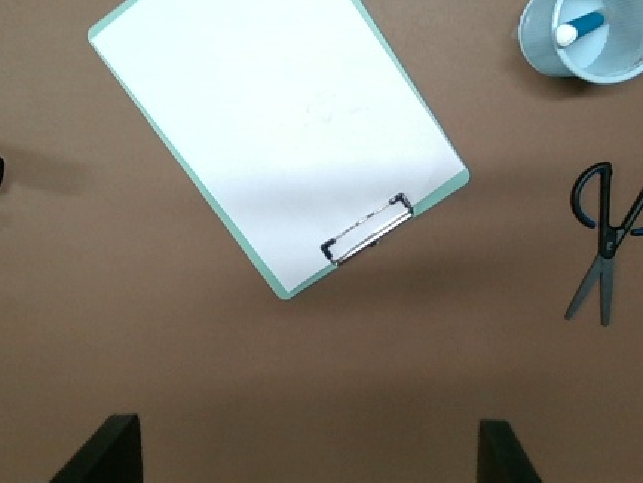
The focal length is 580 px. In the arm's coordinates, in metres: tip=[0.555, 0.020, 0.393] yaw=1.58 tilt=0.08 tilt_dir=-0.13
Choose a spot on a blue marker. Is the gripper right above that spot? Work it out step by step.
Blue marker: pixel (568, 31)
Spot straight below the gripper: (341, 205)
Error right in the image ≈ 0.164 m
Error up in the image ≈ 0.142 m
Image right, in the arm's axes = (cos(yaw), sin(yaw)) = (cos(1.58), sin(1.58)) = (-0.009, 1.000)
Image up, in the arm's axes = (-sin(yaw), cos(yaw)) = (-1.000, -0.009)
Move = error right × image right + error up × image up = 0.164 × (-0.009, 1.000) + 0.142 × (-1.000, -0.009) = (-0.143, 0.163) m
New position = tip + move = (0.555, 0.020) + (-0.143, 0.163) = (0.412, 0.183) m
Distance to move = √((-0.143)² + 0.163²) = 0.217 m
Lined up (within 0.02 m)? 0.217 ≥ 0.02, so no
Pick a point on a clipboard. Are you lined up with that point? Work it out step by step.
Clipboard: pixel (251, 57)
Spot straight below the gripper: (341, 205)
Error right in the image ≈ -0.080 m
Error up in the image ≈ 0.138 m
Image right, in the arm's axes = (cos(yaw), sin(yaw)) = (cos(1.58), sin(1.58)) = (-0.009, 1.000)
Image up, in the arm's axes = (-sin(yaw), cos(yaw)) = (-1.000, -0.009)
Move = error right × image right + error up × image up = -0.080 × (-0.009, 1.000) + 0.138 × (-1.000, -0.009) = (-0.137, -0.081) m
New position = tip + move = (0.555, 0.020) + (-0.137, -0.081) = (0.418, -0.061) m
Distance to move = √((-0.137)² + (-0.081)²) = 0.159 m
Lined up (within 0.02 m)? 0.159 ≥ 0.02, so no
